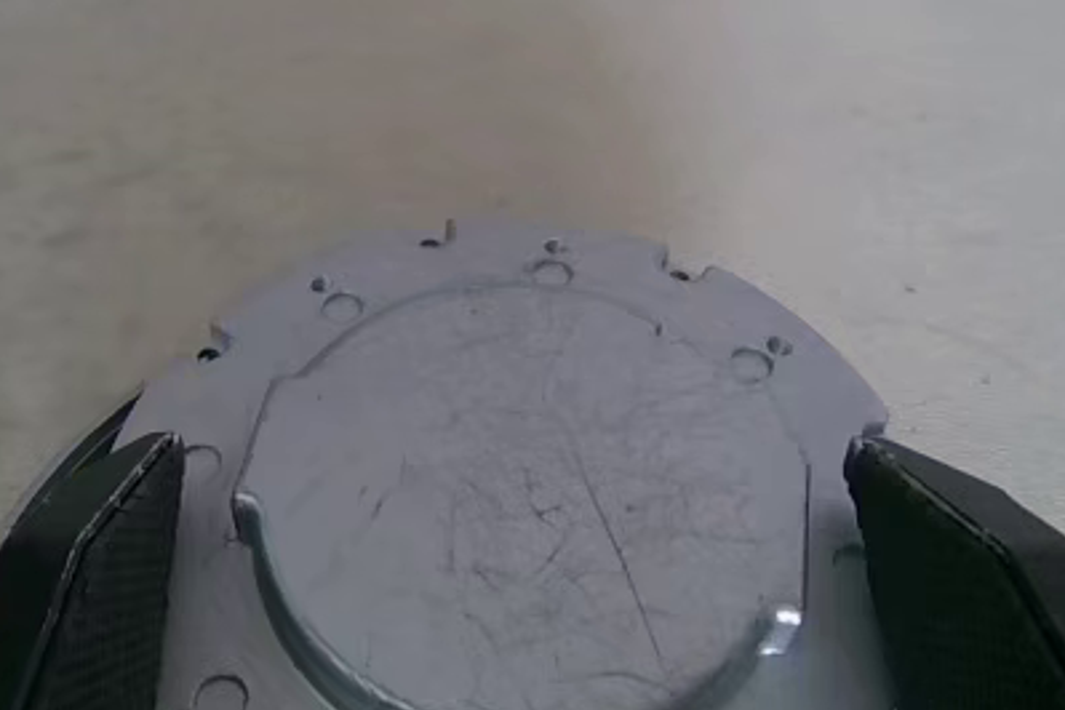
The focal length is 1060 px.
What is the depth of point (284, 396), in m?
0.104
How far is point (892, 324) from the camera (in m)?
0.158
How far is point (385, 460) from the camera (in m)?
0.098
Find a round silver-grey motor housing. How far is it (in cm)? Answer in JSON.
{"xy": [524, 676], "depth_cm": 8.4}
